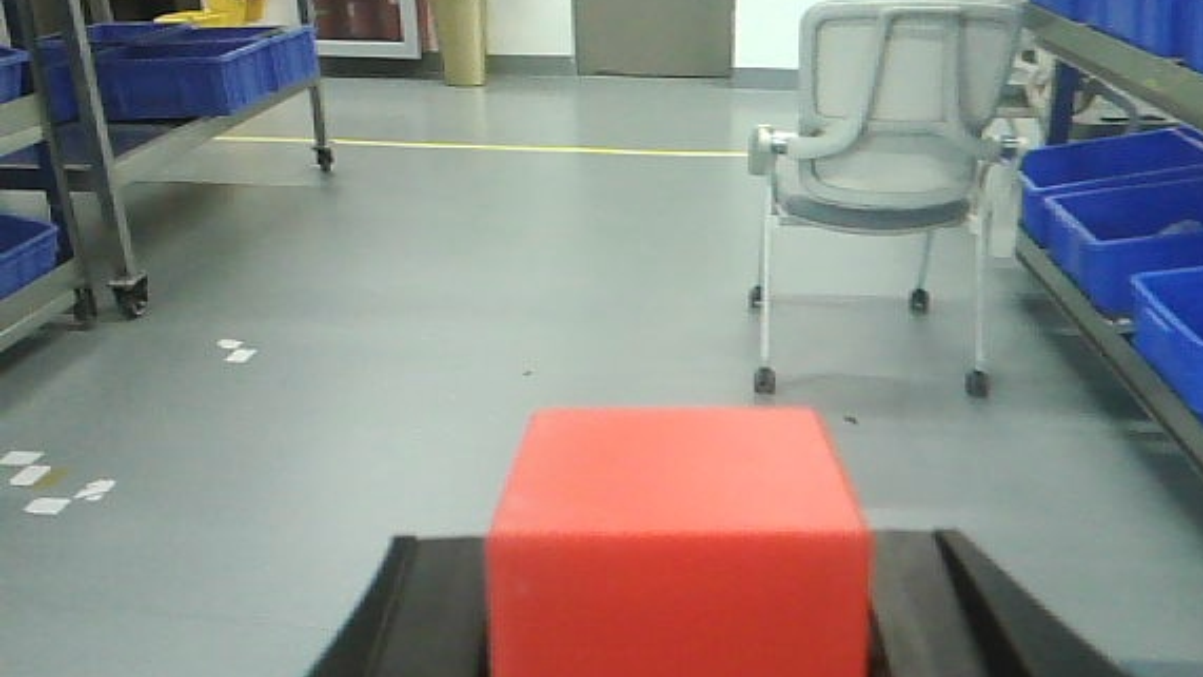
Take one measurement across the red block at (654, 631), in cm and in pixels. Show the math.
Actual span ≈ 3.2 cm
Edges: (491, 631), (866, 631)
Span in pixels = 866 − 491 = 375 px
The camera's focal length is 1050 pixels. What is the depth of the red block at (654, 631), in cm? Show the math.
Depth = focal length × actual span / span in pixels = 1050 × 3.2 / 375 = 9.0 cm
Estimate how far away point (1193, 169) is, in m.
2.42
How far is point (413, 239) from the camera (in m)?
3.17
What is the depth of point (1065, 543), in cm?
179.8
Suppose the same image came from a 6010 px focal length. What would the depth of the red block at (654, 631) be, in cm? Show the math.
Depth = focal length × actual span / span in pixels = 6010 × 3.2 / 375 = 51.3 cm
